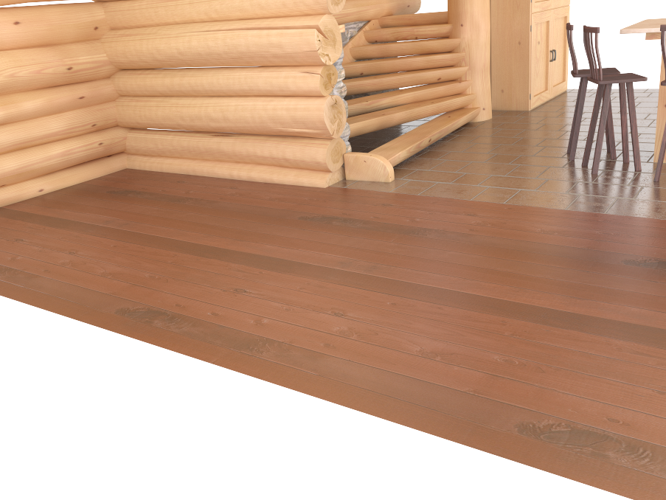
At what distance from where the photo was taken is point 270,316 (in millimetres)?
3962

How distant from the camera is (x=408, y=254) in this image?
4680 millimetres

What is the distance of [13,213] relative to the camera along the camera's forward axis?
669cm

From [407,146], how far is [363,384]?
427 cm

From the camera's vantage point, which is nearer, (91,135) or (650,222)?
(650,222)

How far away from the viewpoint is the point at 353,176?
6.65 meters

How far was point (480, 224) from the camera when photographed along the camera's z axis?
511 cm

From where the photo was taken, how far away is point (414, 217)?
5.42 m

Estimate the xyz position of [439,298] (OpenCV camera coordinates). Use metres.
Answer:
(0.65, 0.29, 3.97)

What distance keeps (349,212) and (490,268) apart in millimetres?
1705

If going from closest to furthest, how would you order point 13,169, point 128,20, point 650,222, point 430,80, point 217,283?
point 217,283, point 650,222, point 13,169, point 128,20, point 430,80

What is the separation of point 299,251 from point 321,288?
2.38 feet

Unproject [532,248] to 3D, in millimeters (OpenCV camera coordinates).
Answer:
(1399, -13, 4563)

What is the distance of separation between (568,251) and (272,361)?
88.4 inches

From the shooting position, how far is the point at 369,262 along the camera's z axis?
4.61 m

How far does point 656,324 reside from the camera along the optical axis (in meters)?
3.44

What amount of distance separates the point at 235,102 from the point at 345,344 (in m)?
4.06

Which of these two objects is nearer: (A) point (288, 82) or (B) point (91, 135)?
(A) point (288, 82)

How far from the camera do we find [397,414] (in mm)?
2924

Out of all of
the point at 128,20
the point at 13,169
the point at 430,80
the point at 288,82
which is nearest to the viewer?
the point at 288,82

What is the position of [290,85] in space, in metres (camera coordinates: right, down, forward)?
(-0.42, -1.60, 6.35)

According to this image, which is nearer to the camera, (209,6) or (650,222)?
(650,222)

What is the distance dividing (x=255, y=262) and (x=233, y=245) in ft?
1.50
